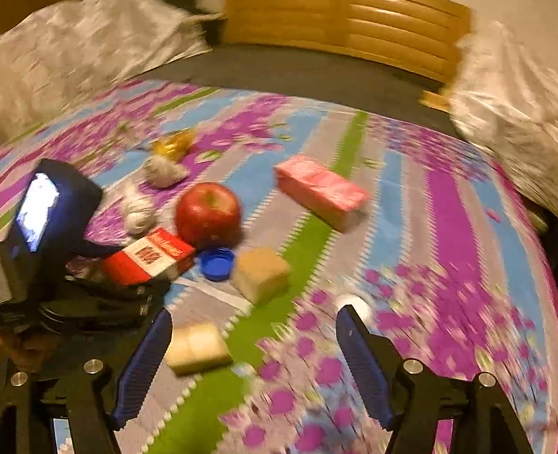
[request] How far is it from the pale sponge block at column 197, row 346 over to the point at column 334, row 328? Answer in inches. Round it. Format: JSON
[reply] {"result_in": 5}
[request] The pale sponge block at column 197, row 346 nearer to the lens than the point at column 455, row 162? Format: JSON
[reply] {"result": true}
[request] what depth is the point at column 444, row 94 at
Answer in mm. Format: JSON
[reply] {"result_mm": 947}
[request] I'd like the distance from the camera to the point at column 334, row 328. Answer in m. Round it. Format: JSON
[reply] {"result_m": 0.24}
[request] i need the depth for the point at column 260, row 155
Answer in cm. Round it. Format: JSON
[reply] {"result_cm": 48}
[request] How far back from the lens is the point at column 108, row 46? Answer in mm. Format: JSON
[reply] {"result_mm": 1087}
